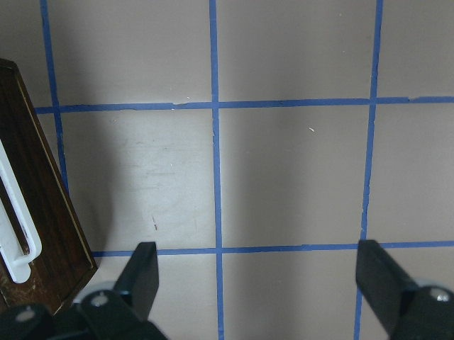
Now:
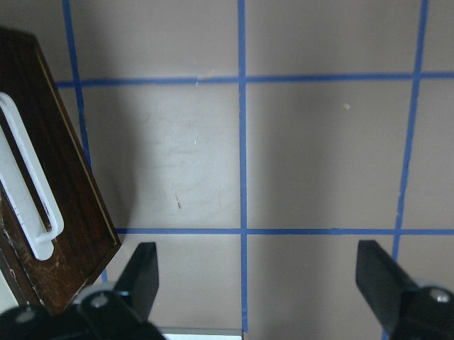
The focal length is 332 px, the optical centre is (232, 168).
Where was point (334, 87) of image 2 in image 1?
[300, 113]
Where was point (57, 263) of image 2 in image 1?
[33, 286]
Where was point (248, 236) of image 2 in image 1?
[223, 255]
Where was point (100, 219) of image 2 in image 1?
[76, 242]
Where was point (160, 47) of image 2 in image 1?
[138, 76]
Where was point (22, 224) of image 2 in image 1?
[0, 247]
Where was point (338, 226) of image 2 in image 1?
[309, 242]
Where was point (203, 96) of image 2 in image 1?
[179, 121]
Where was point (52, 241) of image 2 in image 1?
[29, 264]
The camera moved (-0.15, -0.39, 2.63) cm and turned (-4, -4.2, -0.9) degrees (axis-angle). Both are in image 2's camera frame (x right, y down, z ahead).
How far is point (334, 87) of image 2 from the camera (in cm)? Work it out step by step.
Match in image 1: (300, 113)
Lens distortion: small
With the camera's turn undone = (300, 113) rotated by (4, 4.2, 0.9) degrees = (328, 89)
Disparity in x = 328 − 334 = -6 px, too small to triangulate
Depth ≈ 45.9 cm
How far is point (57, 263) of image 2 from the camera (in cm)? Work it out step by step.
Match in image 1: (33, 286)
Lens distortion: small
With the camera's turn undone = (33, 286) rotated by (4, 4.2, 0.9) degrees = (67, 254)
Disparity in x = 67 − 57 = 10 px
Pixels from centre = 67 − 232 = -165 px
Depth = (focal length × move right − pixels from centre × move ahead) ÷ disparity = (332 × (-0.15) − (-165) × 2.63) ÷ 10 = (-49.8 − (-433.95)) ÷ 10 = 384.15 ÷ 10 = 38.4 cm
